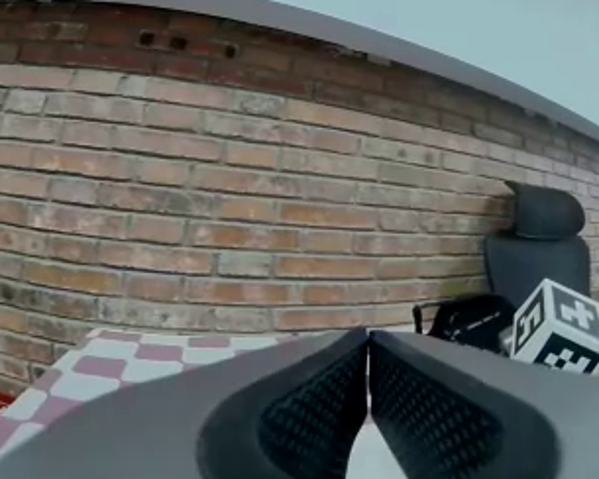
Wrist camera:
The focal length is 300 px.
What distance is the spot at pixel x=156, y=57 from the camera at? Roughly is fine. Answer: 58 centimetres.
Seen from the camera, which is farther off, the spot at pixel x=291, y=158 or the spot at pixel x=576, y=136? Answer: The spot at pixel x=576, y=136.
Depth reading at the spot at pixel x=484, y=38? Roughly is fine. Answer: 58 centimetres.
